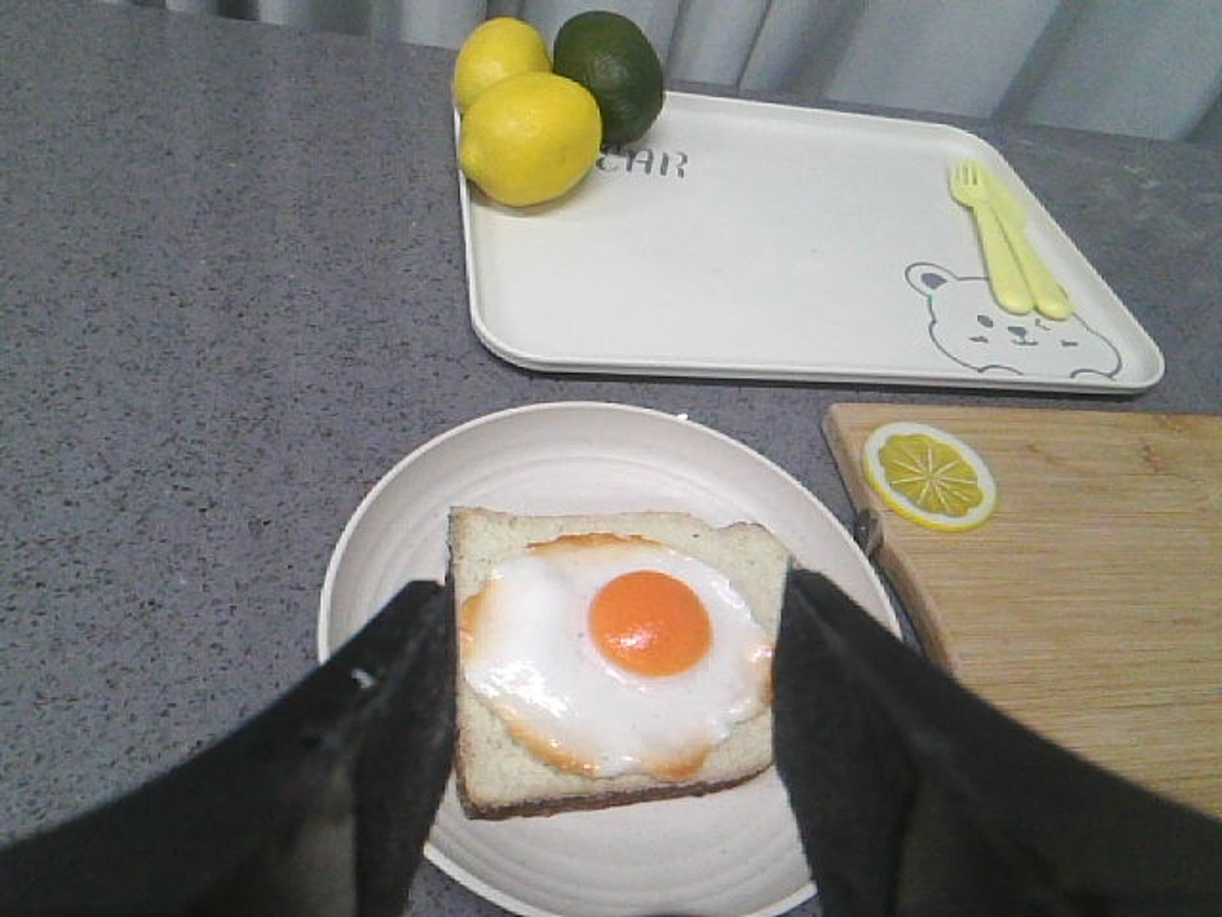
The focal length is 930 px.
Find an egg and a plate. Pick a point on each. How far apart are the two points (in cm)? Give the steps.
Egg: at (617, 654), depth ≈ 30.6 cm
Plate: at (715, 854), depth ≈ 29.0 cm
Offset across the image ≈ 6.4 cm
Depth offset = 30.6 - 29.0 = 1.6 cm
Straight-line distance = sqrt(offset across the image^2 + depth offset^2) = sqrt(6.4^2 + 1.6^2) = 6.6 cm
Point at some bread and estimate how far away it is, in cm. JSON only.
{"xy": [506, 782], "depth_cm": 27.9}
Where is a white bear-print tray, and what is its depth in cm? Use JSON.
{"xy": [760, 239], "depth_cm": 54.1}
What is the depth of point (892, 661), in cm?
9.2
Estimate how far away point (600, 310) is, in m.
0.465
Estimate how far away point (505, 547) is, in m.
0.329
